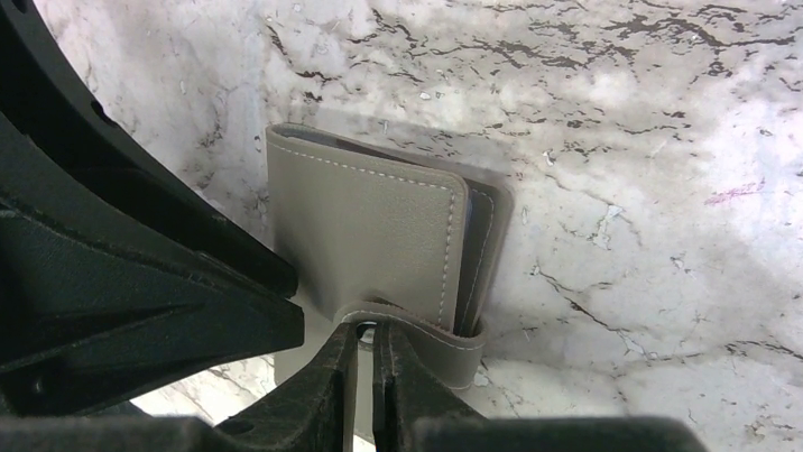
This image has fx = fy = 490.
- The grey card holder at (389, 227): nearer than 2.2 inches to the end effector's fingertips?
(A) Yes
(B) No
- A
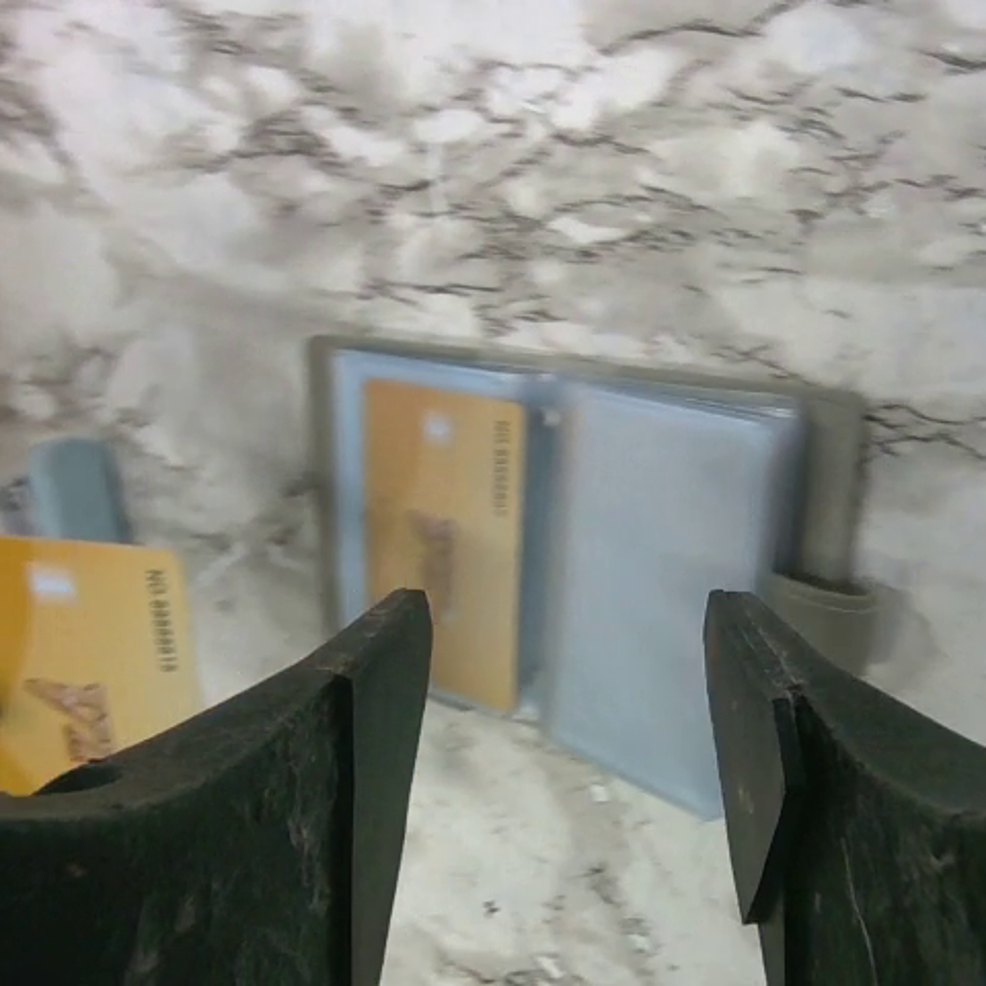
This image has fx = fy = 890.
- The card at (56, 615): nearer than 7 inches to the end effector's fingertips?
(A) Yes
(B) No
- A
